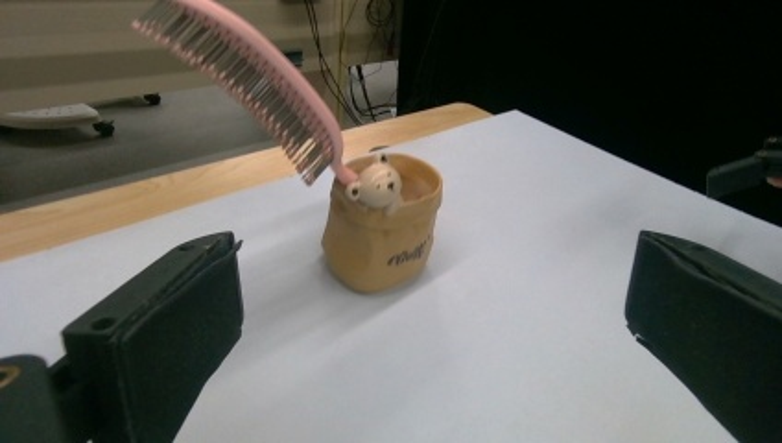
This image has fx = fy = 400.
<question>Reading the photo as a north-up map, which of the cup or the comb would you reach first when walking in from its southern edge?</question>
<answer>the cup</answer>
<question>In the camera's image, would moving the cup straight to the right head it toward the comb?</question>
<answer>no</answer>
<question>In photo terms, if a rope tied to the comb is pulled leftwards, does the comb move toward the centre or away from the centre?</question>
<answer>away from the centre</answer>
